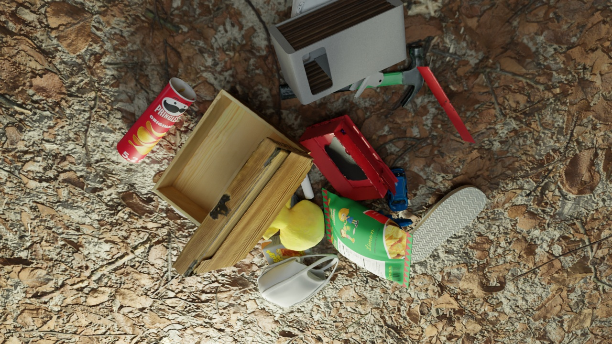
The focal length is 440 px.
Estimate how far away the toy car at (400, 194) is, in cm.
110.1
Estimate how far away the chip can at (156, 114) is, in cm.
100.6
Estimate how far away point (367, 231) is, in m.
1.015
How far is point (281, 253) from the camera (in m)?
1.169
